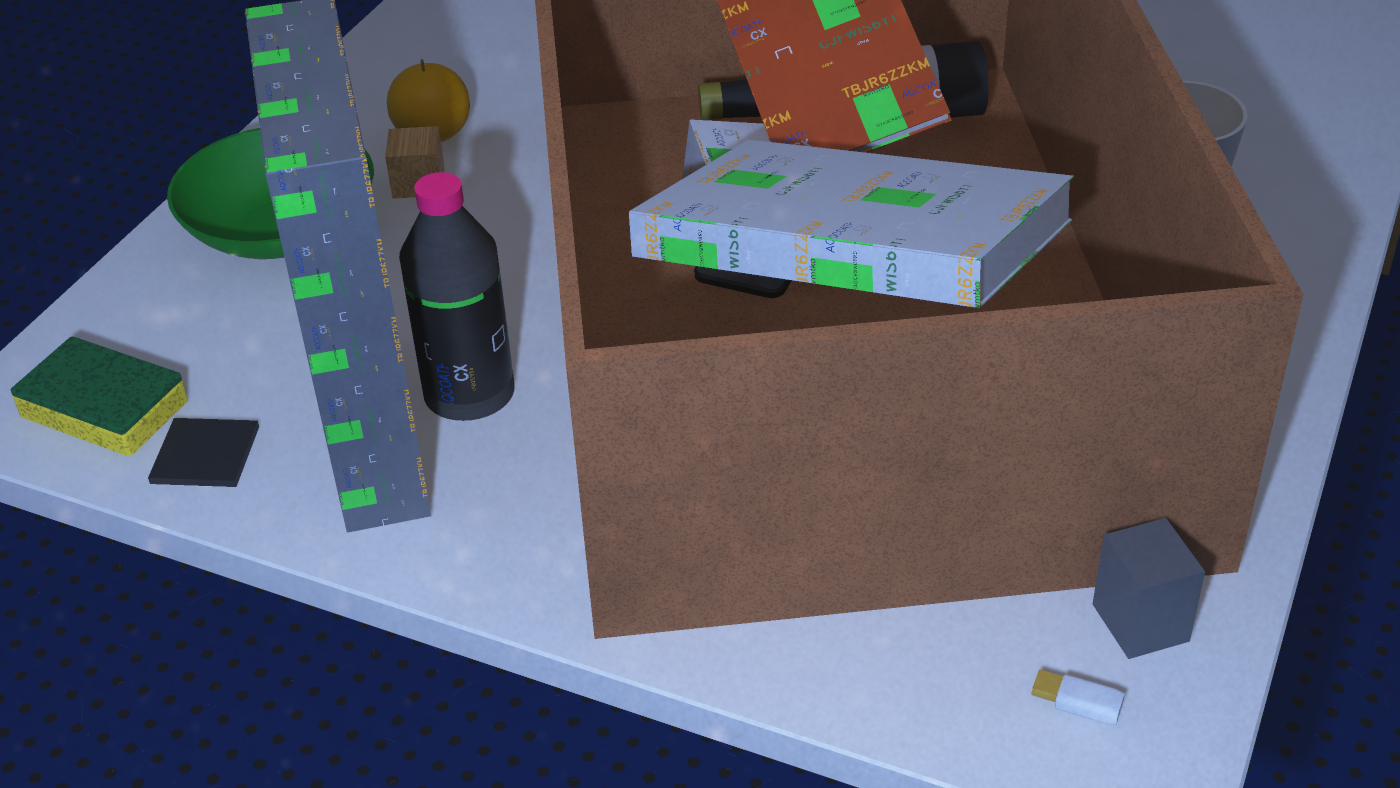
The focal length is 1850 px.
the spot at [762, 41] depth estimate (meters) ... 1.30
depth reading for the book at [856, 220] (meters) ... 1.08
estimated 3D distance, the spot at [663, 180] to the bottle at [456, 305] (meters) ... 0.32
